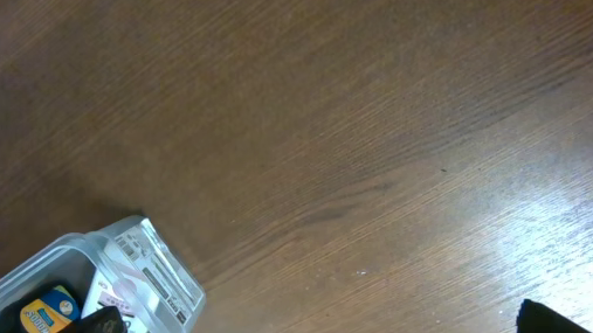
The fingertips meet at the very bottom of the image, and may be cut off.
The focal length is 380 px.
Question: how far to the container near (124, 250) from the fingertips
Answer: 25.1 cm.

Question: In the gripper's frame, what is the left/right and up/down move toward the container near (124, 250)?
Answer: Left 14.5 cm / down 9.8 cm.

